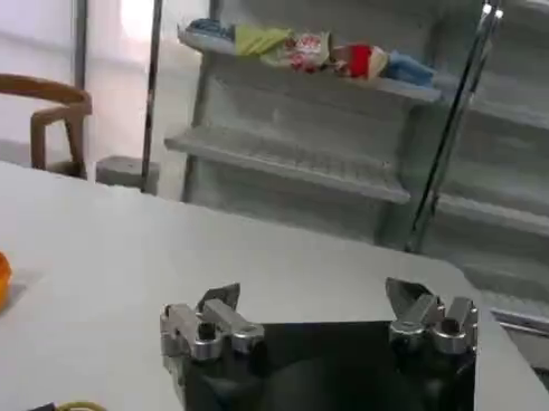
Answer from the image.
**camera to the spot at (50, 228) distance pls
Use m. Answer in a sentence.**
The camera is 0.50 m from the spot at (50, 228).

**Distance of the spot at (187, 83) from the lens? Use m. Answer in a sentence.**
It's 1.45 m away.

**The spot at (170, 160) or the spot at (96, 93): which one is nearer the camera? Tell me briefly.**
Closer: the spot at (170, 160)

